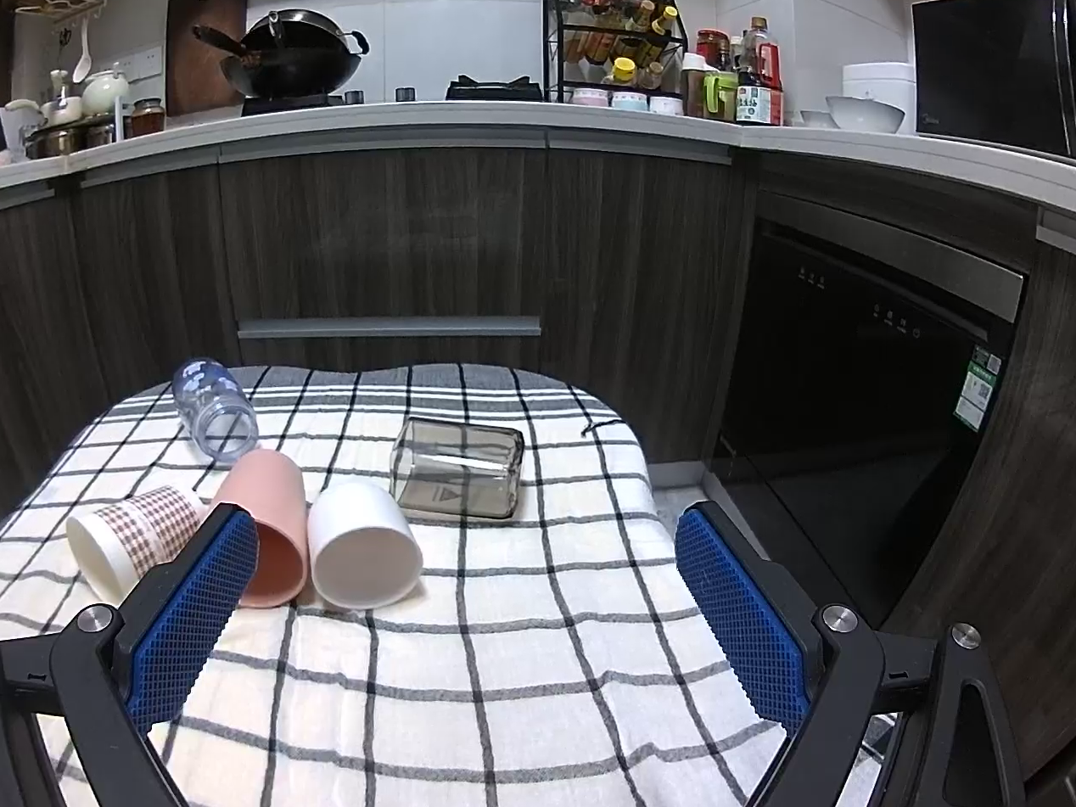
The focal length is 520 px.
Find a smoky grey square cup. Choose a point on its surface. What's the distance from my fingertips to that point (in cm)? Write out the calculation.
Where the fingertips would meet: at (470, 504), depth ~ 12.9 cm
Smoky grey square cup: at (459, 469), depth ~ 37.0 cm
Forward = object depth - fingertip depth = 37.0 - 12.9 = 24.1 cm
Right of the fingertips ~ -0.6 cm
Down from the fingertips ~ 4.2 cm
Total distance = sqrt(forward**2 + right**2 + down**2) = sqrt(24.1**2 + (-0.6)**2 + 4.2**2) = 24.5 cm
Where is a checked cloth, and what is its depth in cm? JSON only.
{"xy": [501, 669], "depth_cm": 25.2}
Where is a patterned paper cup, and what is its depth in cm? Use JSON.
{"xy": [132, 541], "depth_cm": 26.0}
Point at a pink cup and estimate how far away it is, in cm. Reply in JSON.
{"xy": [272, 524], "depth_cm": 27.3}
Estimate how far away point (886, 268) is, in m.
0.493
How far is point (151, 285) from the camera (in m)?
0.898
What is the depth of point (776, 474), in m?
0.782
